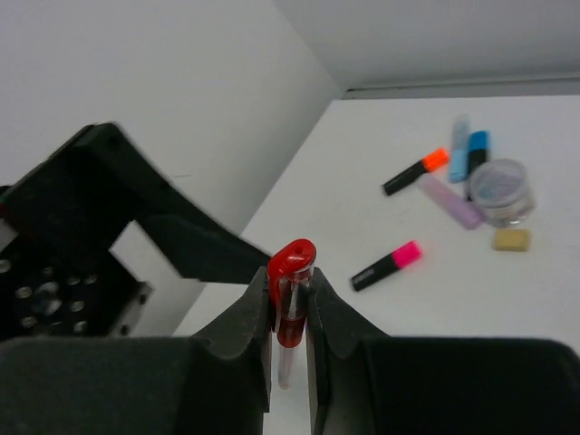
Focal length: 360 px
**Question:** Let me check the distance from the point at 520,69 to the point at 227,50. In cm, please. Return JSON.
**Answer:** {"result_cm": 55.0}

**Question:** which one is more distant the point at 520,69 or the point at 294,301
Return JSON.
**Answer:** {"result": "point at 520,69"}

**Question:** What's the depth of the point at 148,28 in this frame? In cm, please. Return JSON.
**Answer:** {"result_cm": 66.3}

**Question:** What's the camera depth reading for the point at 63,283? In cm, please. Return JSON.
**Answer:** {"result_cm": 16.9}

